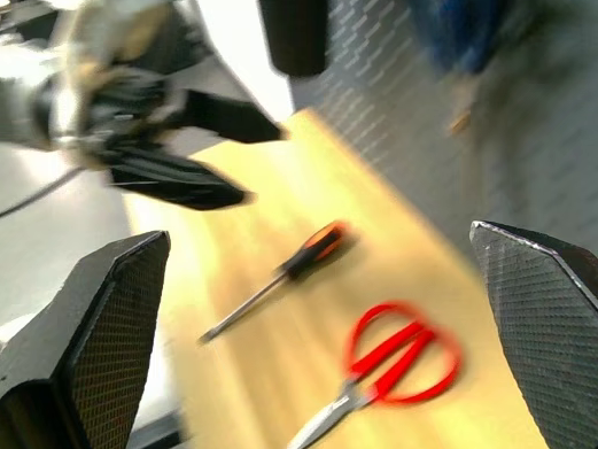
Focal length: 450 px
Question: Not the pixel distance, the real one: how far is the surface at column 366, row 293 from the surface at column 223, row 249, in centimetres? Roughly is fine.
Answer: 16 centimetres.

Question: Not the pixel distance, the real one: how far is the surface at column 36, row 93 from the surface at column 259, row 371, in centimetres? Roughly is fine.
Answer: 26 centimetres.

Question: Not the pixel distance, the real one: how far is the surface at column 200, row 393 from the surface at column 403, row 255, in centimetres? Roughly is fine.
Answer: 22 centimetres.

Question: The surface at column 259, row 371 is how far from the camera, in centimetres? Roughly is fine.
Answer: 38 centimetres.

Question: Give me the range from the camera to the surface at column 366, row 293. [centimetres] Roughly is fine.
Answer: 42 centimetres.

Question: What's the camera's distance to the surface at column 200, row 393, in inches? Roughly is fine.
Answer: 15 inches.

